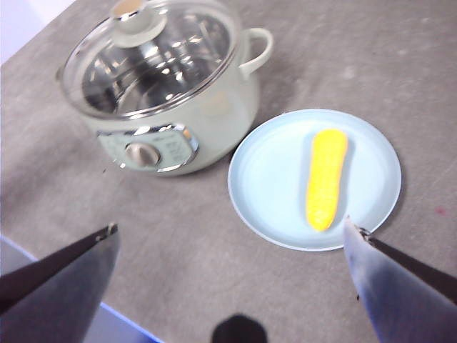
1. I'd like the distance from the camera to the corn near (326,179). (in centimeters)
36.5
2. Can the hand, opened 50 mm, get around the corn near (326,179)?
yes
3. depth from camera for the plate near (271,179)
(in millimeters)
417
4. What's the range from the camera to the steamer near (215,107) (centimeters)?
37.4
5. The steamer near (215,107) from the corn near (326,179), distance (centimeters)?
15.2
